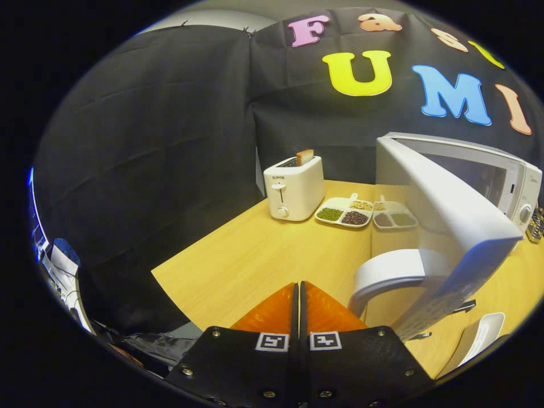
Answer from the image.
<question>For this image, determine the depth of the bench located at (250, 260).
[1] 12.7 centimetres [2] 22.1 centimetres [3] 38.6 centimetres [4] 67.5 centimetres</question>
<answer>[3] 38.6 centimetres</answer>
<question>Work out which of the point at (221, 340) and the point at (213, 165) is closer to the camera.
[1] the point at (221, 340) [2] the point at (213, 165)</question>
<answer>[1] the point at (221, 340)</answer>
<question>Give me the depth of the point at (296, 205).
[1] 466.8 centimetres [2] 103.1 centimetres [3] 48.4 centimetres [4] 219.3 centimetres</question>
<answer>[3] 48.4 centimetres</answer>
<question>Find out if the point at (182, 286) is farther than 20 centimetres from the camera
[1] No [2] Yes</question>
<answer>[2] Yes</answer>
<question>Check whether the distance from the camera to the point at (324, 305) exceeds 19 centimetres.
[1] Yes [2] No</question>
<answer>[2] No</answer>
